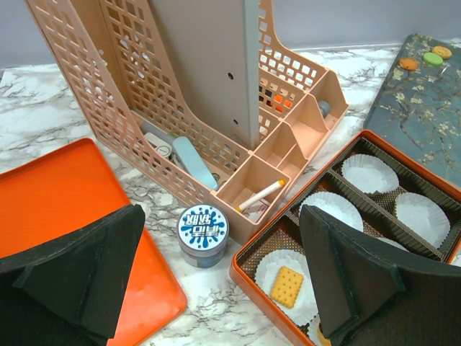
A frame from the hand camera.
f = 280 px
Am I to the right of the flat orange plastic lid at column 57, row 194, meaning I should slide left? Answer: yes
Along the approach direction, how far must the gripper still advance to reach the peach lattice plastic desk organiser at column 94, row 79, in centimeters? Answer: ~21.4 centimeters
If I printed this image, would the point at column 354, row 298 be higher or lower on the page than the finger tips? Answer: lower
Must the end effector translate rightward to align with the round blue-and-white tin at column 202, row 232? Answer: no
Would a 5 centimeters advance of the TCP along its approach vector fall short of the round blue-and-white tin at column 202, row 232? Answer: yes
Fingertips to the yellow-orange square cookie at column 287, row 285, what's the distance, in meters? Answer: ~0.262 meters
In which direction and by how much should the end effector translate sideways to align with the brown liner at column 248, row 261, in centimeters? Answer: 2.9 centimeters right
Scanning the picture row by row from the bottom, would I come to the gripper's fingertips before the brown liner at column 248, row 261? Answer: no
